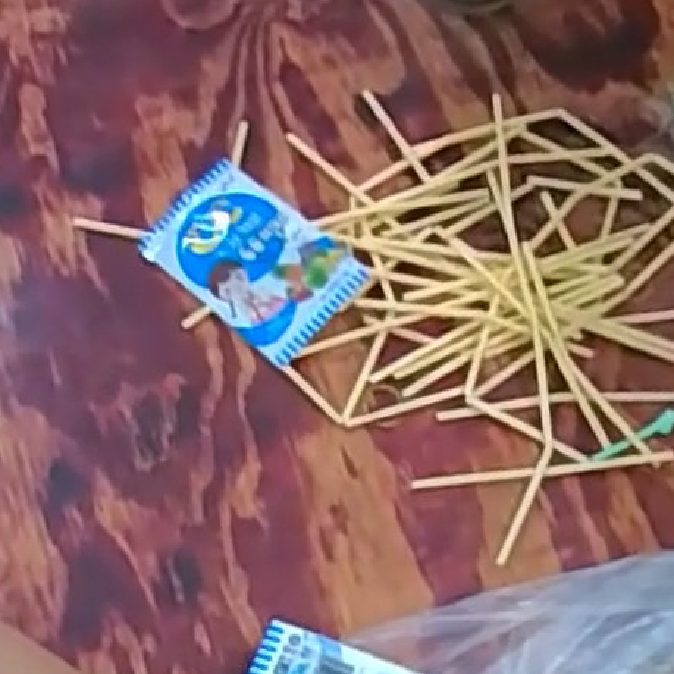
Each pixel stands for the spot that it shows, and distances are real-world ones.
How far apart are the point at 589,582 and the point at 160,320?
0.248 m

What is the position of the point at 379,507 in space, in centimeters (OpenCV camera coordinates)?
(2.0, 8.1, 52.2)

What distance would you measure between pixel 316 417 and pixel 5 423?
152 millimetres

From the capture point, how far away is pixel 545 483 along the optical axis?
0.527 m

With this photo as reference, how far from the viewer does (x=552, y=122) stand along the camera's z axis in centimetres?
62.6

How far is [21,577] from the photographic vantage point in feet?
1.660

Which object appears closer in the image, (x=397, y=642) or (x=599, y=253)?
(x=397, y=642)

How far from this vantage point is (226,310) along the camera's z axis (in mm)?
571

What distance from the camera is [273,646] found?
0.468 metres

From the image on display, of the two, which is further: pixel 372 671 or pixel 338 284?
pixel 338 284

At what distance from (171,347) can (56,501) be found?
9.6cm

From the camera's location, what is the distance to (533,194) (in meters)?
0.599

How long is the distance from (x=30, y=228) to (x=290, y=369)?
6.29 inches

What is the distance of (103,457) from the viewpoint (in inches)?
21.15

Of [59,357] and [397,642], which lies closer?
[397,642]

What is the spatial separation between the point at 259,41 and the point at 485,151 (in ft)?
0.489

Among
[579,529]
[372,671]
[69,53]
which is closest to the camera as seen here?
[372,671]

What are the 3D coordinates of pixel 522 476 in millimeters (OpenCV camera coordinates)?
(89, 67, 526)

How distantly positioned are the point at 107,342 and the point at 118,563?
0.116 metres

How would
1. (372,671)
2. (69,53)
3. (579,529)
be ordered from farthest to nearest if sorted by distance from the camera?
1. (69,53)
2. (579,529)
3. (372,671)

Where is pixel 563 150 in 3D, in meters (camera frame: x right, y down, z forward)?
(0.124, -0.100, 0.618)

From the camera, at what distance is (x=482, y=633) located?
48.5 centimetres

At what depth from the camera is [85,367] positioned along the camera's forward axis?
0.560m
